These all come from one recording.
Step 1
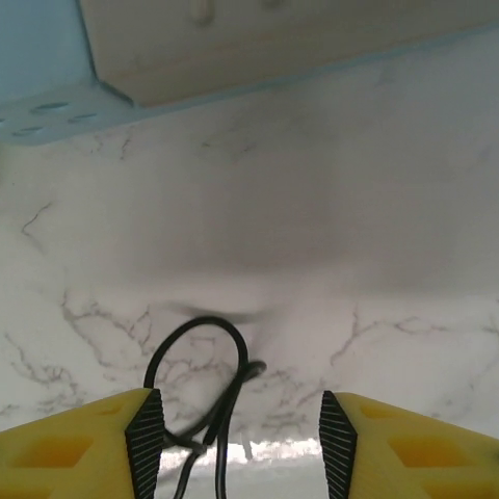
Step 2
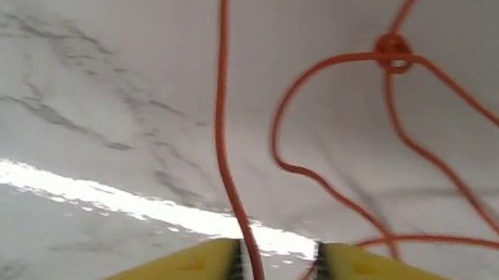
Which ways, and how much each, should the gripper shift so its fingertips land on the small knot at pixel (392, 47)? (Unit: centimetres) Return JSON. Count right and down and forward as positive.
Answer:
{"right_cm": 2.9, "down_cm": -2.2, "forward_cm": 5.3}
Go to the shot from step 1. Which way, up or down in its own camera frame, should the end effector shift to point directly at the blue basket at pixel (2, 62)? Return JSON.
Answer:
{"answer": "up"}
